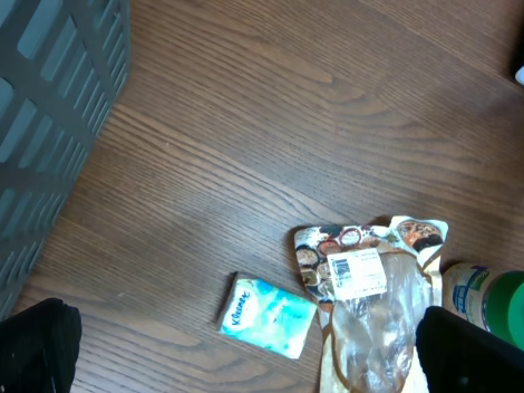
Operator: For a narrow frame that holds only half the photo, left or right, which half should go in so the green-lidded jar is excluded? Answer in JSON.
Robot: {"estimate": "left"}
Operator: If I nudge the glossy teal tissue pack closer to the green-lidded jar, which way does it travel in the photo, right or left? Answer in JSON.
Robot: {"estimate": "right"}
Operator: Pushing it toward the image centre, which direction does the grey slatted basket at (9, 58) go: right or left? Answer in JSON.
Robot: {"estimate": "right"}
